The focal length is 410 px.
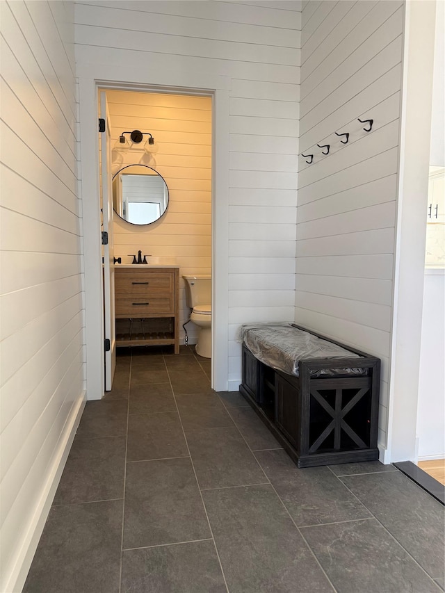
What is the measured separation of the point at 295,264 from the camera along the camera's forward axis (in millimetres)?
3018

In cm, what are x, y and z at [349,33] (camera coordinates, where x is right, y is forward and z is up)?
(69, 220, 143)

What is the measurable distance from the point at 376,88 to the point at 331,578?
2030 mm

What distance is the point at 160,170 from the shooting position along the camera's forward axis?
4336 millimetres

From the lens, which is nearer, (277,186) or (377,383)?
(377,383)

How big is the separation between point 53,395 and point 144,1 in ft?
8.18

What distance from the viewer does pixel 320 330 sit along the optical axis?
260 centimetres

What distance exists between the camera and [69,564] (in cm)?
128

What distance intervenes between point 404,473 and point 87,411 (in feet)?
5.99

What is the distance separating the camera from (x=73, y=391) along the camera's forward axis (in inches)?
91.7

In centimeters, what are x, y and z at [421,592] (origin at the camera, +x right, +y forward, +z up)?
(58, 119, -87)

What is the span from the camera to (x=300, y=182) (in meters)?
2.92

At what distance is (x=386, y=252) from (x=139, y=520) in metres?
1.54

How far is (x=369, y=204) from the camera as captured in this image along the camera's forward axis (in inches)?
79.5

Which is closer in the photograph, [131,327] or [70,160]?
[70,160]

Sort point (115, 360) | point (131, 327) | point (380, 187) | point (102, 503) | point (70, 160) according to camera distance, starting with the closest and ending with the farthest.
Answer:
point (102, 503) < point (380, 187) < point (70, 160) < point (115, 360) < point (131, 327)

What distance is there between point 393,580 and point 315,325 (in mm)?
1595

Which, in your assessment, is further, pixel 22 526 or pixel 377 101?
pixel 377 101

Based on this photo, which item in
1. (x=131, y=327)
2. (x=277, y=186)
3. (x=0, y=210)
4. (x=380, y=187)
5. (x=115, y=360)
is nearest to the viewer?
(x=0, y=210)

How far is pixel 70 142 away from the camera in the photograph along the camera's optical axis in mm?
2365

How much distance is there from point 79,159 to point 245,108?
118 centimetres

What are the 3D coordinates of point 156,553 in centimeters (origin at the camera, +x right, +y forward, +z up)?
(-22, 134, -85)

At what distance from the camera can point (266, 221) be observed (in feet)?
9.66
